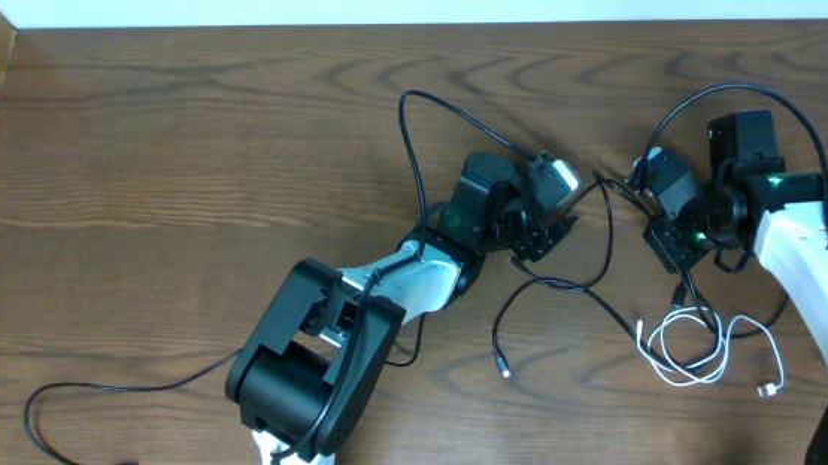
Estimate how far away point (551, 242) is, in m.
0.838
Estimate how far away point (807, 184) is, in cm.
59.1
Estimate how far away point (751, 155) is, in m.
0.652
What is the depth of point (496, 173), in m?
0.721
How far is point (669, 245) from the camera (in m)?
0.757
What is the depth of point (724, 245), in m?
0.709
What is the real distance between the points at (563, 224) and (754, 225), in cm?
27.3
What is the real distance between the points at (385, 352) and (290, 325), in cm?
7.4
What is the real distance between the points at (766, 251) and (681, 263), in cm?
18.1
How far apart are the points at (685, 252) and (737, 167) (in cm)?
13.7
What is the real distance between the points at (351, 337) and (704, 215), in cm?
41.0
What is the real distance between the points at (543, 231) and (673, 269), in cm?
15.5
